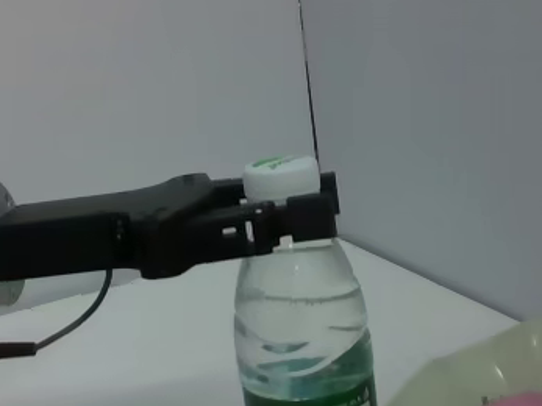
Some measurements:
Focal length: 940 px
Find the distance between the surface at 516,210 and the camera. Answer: about 25.0 inches
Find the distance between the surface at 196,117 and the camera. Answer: about 32.7 inches
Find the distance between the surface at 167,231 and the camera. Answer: about 15.2 inches
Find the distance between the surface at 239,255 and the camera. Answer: about 15.2 inches
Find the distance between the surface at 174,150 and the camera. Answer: about 32.6 inches
